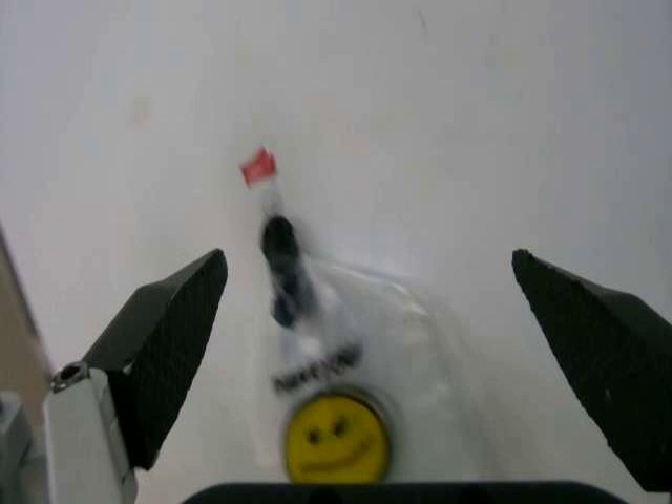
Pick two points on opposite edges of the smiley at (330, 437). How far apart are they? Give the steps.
True span ≈ 14.5 cm
Endpoints: (285, 437), (389, 437)
Apparent span = 389 - 285 = 104 px
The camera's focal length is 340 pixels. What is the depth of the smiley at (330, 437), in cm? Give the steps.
Depth = focal length × true span / apparent span = 340 × 14.5 / 104 = 47.4 cm
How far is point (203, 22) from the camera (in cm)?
49.5
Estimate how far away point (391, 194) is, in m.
0.434
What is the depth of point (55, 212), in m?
0.678
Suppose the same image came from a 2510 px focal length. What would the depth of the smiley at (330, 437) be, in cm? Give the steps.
Depth = focal length × true span / apparent span = 2510 × 14.5 / 104 = 350.0 cm
